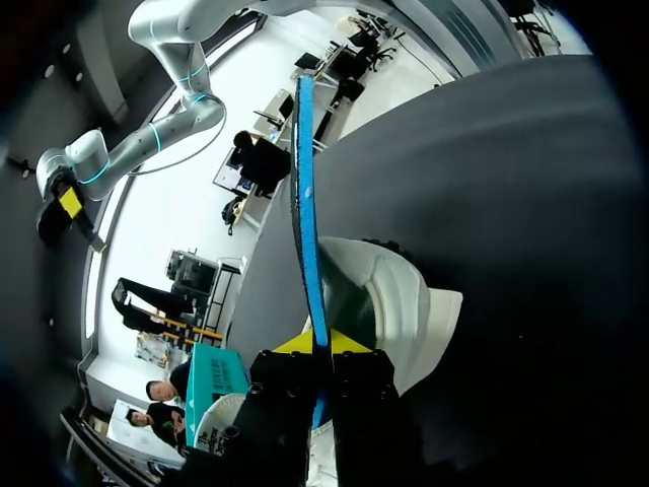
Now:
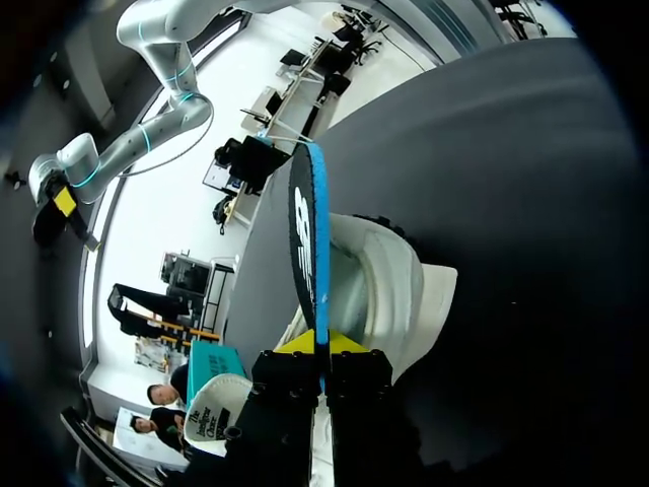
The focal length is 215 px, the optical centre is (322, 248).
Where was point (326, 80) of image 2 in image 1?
[340, 85]
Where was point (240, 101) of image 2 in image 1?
[254, 103]
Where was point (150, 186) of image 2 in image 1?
[160, 184]
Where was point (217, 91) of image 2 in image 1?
[231, 92]
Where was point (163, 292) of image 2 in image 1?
[168, 289]
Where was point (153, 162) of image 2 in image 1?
[164, 162]
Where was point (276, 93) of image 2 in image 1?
[289, 96]
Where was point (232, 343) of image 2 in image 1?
[235, 347]
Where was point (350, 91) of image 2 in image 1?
[363, 98]
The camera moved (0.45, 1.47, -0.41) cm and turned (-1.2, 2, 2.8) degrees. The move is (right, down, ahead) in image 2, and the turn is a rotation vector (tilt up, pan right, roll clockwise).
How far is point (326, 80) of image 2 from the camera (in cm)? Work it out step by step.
Same point in image 1: (340, 85)
Lens distortion: too large to triangulate
Estimated depth ≈ 271.1 cm
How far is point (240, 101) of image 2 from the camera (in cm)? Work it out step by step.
Same point in image 1: (254, 103)
Lens distortion: too large to triangulate
Estimated depth ≈ 266.2 cm
